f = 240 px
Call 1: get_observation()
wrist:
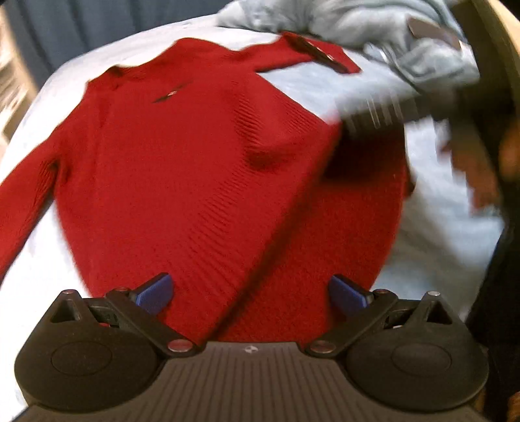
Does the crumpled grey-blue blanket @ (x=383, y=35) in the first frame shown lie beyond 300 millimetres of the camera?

Yes.

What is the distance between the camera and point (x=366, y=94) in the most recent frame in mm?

Around 364 millimetres.

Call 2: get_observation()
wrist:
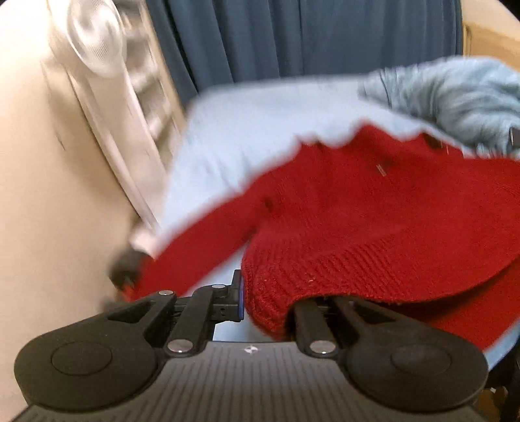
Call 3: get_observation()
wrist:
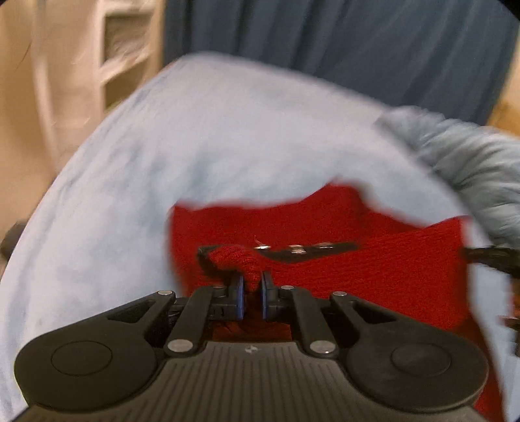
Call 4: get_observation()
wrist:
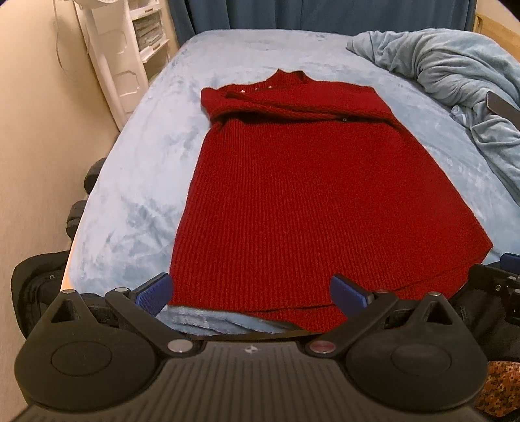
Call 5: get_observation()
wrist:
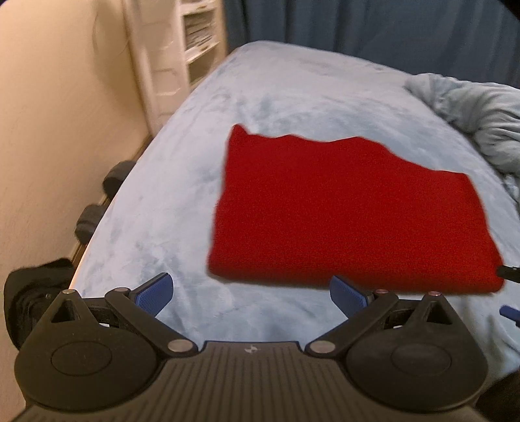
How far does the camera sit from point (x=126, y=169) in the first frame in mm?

Looks like 228 millimetres.

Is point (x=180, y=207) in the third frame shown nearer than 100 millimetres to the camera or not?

No.

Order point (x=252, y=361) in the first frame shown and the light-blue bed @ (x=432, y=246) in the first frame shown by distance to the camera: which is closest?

Point (x=252, y=361) in the first frame shown.

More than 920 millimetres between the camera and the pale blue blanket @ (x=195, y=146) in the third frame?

No.

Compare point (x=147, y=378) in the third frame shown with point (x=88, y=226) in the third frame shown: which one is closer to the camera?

Should be point (x=147, y=378) in the third frame shown.

